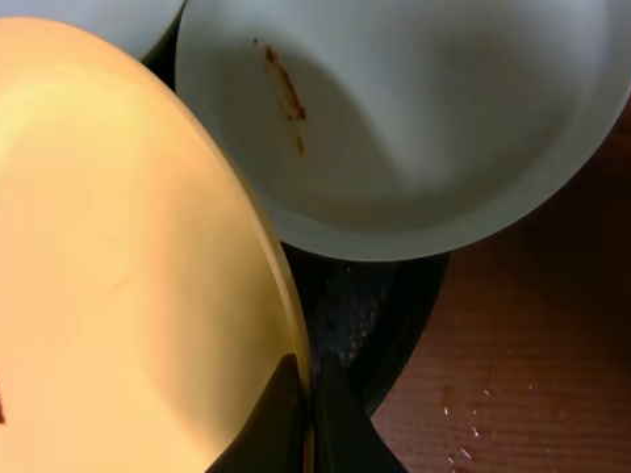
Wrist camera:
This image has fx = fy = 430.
Input: I'd like the distance from the camera to pixel (306,291). Answer in centimeters. Roughly is fine. Leave out the unit.
Output: 20
Input: I'd like the distance from the camera to pixel (494,164). Answer in centimeters. Roughly is fine. Leave out the unit.
Output: 17
Input: I'd like the distance from the camera to pixel (605,224). Answer in centimeters. Roughly is fine. Leave out the unit.
Output: 20
Input: I'd like the distance from the camera to pixel (471,276). Answer in centimeters. Roughly is fine. Leave out the unit.
Output: 20
